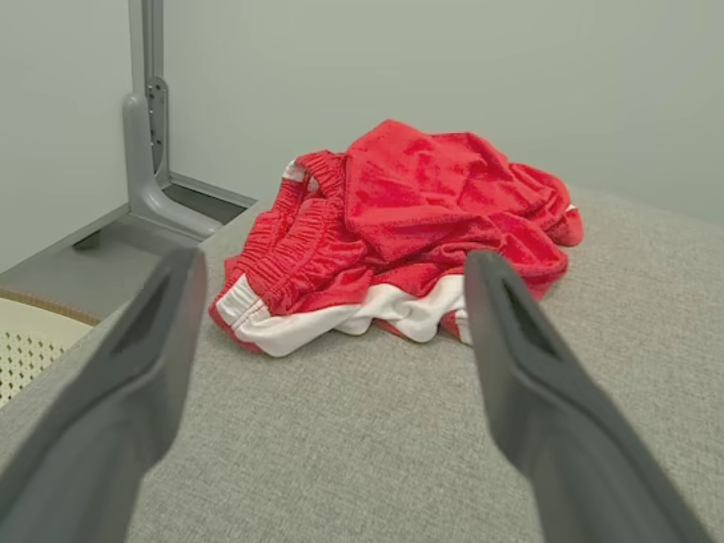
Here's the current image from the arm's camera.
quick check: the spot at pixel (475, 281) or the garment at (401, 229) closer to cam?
spot at pixel (475, 281)

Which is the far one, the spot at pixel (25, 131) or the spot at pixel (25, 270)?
spot at pixel (25, 270)

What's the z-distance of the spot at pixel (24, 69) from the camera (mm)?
704

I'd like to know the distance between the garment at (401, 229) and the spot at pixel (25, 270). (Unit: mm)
755

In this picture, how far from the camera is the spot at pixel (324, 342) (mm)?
324

